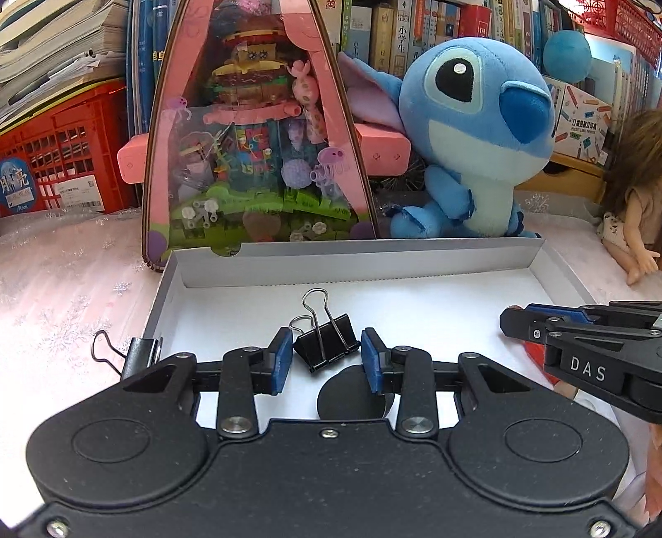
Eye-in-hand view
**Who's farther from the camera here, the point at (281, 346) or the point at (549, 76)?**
point at (549, 76)

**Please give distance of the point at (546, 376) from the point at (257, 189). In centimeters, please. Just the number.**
23.5

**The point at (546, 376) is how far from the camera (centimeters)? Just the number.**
15.8

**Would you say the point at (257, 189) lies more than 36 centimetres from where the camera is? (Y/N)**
N

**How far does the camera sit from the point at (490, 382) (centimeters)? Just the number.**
8.2

